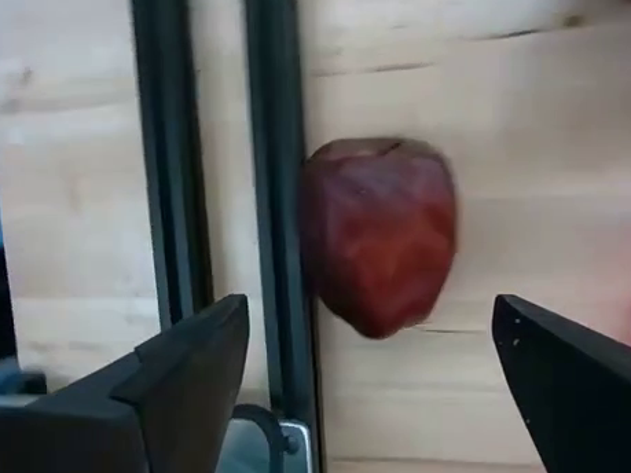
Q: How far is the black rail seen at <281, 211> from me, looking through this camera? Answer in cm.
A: 20.7 cm
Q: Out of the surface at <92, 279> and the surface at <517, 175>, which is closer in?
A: the surface at <517, 175>
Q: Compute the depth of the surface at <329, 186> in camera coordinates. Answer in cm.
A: 17.1 cm
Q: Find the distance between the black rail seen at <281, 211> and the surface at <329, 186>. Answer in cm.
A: 4.3 cm
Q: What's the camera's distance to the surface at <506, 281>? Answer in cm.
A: 19.4 cm
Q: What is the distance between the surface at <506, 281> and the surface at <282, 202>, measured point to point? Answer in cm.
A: 10.7 cm
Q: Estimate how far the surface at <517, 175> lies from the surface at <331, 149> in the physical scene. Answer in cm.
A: 8.1 cm
